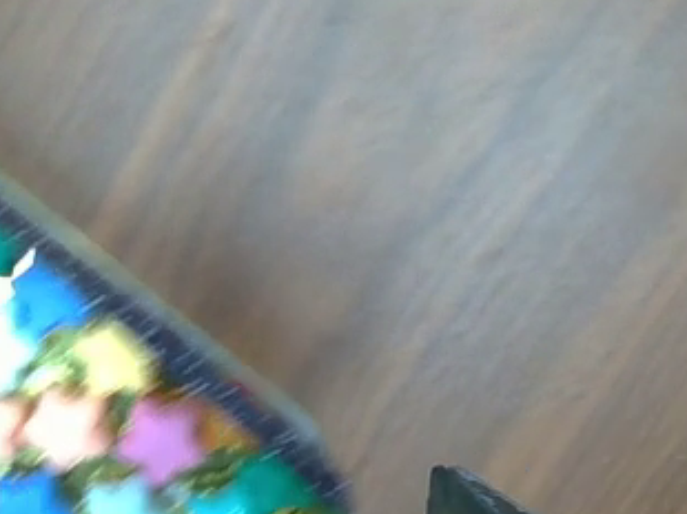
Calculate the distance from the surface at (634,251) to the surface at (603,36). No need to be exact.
about 60 millimetres
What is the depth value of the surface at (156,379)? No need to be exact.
about 222 millimetres
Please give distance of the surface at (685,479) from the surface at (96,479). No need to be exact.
about 173 millimetres
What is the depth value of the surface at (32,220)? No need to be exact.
about 231 millimetres
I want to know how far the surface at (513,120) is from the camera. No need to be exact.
about 248 millimetres
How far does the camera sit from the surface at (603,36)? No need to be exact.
about 251 millimetres
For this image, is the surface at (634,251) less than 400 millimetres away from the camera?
yes
